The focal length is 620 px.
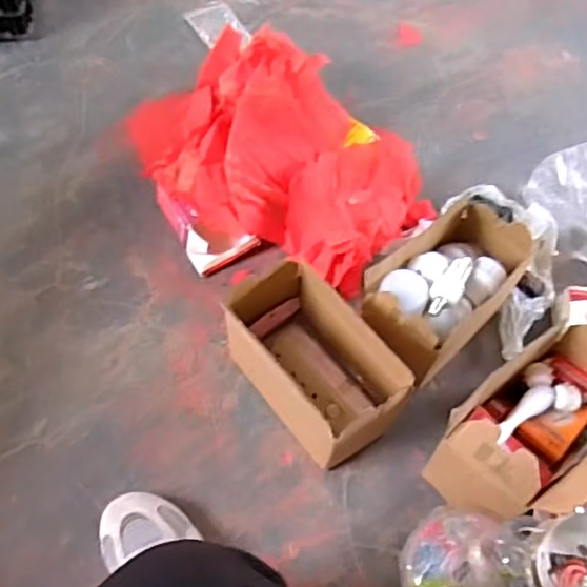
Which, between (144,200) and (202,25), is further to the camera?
(202,25)

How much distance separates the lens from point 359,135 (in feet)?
3.38

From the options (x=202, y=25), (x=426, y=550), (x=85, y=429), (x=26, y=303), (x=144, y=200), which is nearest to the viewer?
(x=426, y=550)

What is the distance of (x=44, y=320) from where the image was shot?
0.85 metres

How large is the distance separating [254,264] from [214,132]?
0.23 m

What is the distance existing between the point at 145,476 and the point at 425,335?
0.38 metres

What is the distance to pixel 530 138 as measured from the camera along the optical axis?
107.7cm

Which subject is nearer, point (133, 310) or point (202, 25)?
point (133, 310)

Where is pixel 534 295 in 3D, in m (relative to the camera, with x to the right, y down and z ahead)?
(0.348, 0.002, 0.888)

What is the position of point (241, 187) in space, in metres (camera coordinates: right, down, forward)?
(-0.075, -0.151, 0.884)

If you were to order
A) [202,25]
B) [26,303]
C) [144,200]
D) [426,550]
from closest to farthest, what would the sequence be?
1. [426,550]
2. [26,303]
3. [144,200]
4. [202,25]

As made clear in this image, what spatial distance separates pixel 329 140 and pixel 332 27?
0.41 metres

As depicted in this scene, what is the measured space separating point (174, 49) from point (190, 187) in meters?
0.43

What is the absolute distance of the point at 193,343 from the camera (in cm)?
84.8

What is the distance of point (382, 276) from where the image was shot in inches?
28.37

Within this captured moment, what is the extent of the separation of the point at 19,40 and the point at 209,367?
792 millimetres

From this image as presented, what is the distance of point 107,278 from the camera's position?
0.90m

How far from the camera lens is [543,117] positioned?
1.10 meters

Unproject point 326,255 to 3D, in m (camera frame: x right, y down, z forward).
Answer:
(0.044, -0.051, 0.826)

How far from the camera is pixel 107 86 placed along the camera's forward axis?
1120mm

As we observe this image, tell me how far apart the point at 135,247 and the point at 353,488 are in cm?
47.3

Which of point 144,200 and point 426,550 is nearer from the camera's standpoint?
point 426,550

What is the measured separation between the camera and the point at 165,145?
3.259 ft
